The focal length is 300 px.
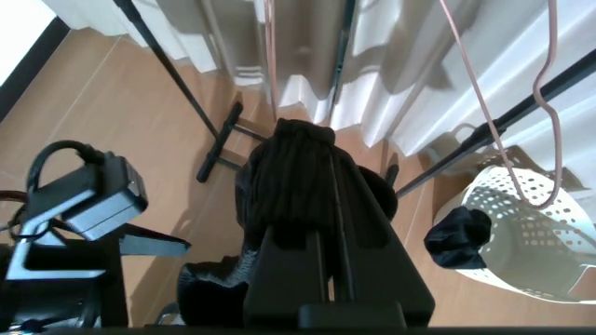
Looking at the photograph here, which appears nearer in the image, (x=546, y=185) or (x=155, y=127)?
(x=546, y=185)

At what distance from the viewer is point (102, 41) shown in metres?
1.545

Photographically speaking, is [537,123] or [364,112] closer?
[537,123]

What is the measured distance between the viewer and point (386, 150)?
4.377 feet

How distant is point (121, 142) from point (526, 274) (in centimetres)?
172.1

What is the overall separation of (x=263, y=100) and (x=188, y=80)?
0.386 m

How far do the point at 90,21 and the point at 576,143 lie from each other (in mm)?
1988

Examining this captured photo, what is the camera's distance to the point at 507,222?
120.6 centimetres

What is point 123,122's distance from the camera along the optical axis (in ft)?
4.642

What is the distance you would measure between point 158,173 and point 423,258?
1.177 meters

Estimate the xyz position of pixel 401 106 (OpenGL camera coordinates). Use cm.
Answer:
(36.0, 20.9, -103.9)

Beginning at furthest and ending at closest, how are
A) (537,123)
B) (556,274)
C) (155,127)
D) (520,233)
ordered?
1. (155,127)
2. (520,233)
3. (556,274)
4. (537,123)

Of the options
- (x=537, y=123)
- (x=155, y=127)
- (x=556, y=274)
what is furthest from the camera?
(x=155, y=127)

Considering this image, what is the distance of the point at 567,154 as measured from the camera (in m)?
0.874

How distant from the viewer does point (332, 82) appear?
1.017 metres

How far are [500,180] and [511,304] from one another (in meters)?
0.505

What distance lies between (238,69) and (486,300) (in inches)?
53.43

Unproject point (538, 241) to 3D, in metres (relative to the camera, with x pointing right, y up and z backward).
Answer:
(0.874, -0.269, -1.084)

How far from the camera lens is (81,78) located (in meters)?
1.486

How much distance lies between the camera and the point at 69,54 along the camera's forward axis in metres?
1.526

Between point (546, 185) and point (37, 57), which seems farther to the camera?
point (37, 57)

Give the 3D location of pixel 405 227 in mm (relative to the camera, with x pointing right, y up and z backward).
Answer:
(447, -248, -1242)

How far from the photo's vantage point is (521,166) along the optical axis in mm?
1038
